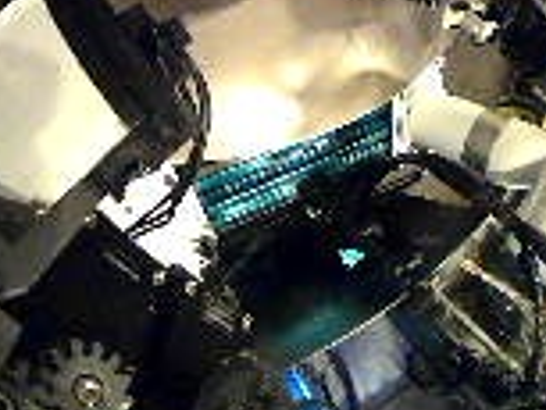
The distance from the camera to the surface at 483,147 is 30.7 centimetres.
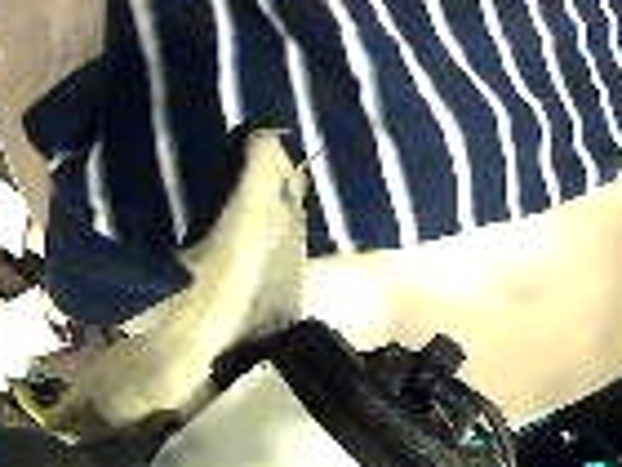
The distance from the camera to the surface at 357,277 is 19.8 centimetres.
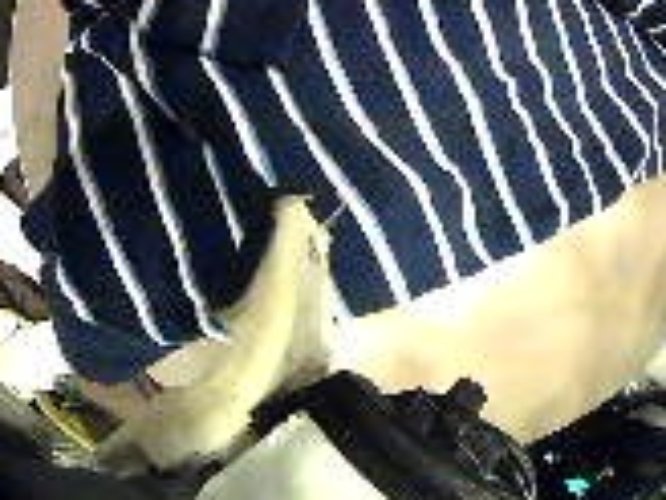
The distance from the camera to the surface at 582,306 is 21.5 centimetres.
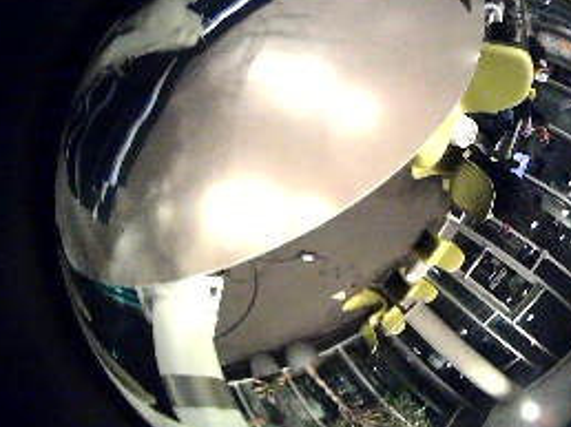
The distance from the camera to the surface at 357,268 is 175.8 centimetres.
